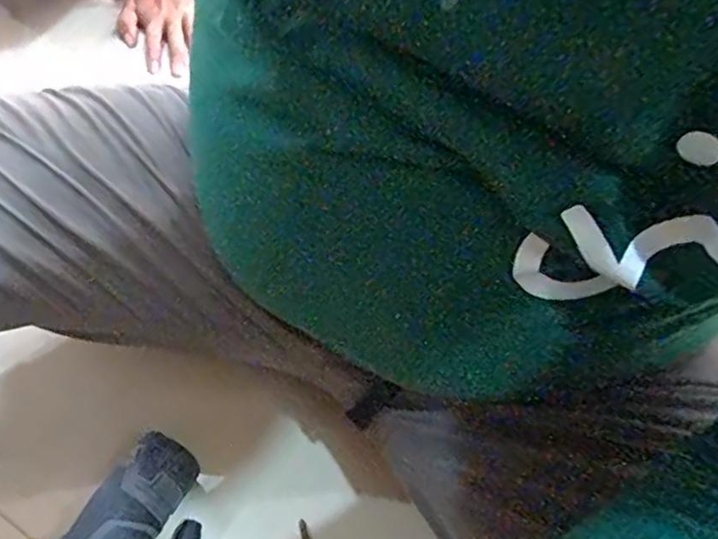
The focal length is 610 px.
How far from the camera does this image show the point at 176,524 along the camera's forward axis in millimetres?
419

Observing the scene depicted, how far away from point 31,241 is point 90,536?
196 millimetres

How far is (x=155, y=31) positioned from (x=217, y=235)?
52.4 cm

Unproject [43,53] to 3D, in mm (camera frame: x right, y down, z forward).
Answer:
(-436, -297, 806)

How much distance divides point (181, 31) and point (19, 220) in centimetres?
52.4

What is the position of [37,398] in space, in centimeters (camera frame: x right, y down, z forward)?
(-27.2, 10.9, 47.1)

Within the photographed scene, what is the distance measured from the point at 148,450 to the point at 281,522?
4.42 inches

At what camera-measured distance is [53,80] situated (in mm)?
811

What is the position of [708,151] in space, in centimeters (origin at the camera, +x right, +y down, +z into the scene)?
(10.7, -3.6, 22.2)

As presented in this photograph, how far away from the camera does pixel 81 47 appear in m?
0.824

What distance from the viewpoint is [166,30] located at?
31.36 inches

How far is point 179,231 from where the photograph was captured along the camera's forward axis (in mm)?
383

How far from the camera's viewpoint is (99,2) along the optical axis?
861mm

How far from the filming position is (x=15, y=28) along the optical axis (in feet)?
2.655

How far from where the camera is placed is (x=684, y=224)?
0.763ft

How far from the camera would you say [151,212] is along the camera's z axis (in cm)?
38.1
